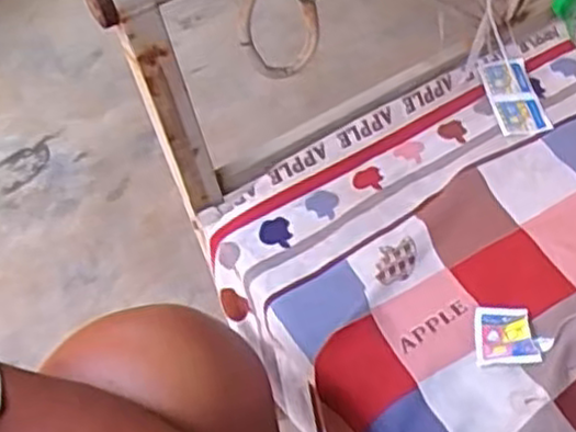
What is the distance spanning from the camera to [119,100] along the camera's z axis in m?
1.40

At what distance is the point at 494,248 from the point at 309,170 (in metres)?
0.18

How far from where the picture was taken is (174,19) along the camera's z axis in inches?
58.84

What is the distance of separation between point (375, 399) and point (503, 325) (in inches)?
4.22

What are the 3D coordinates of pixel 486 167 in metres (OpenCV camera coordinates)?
(0.173, -0.043, 0.671)

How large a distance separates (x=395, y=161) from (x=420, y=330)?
0.597 ft

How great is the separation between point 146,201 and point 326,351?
66.6cm

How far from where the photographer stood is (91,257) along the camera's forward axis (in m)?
1.16

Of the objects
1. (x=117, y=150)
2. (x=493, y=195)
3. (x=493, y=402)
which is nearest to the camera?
(x=493, y=402)

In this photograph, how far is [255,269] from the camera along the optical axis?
64.3 cm

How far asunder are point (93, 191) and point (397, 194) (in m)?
0.69

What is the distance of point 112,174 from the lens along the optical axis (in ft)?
4.12

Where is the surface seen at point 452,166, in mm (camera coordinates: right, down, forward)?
(146, -44, 687)

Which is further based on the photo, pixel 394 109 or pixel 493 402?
pixel 394 109

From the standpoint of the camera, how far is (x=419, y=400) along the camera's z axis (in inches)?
20.59

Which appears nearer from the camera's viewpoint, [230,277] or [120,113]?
[230,277]

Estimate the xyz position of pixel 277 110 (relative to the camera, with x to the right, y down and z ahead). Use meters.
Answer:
(-0.018, -0.187, 1.394)

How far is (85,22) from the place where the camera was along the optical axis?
4.566 feet

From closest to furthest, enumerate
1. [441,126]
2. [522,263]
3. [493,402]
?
[493,402] → [522,263] → [441,126]

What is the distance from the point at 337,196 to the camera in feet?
2.25

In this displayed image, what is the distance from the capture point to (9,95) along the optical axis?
1446 millimetres

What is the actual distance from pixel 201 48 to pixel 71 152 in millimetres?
325

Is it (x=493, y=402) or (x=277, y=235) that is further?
(x=277, y=235)
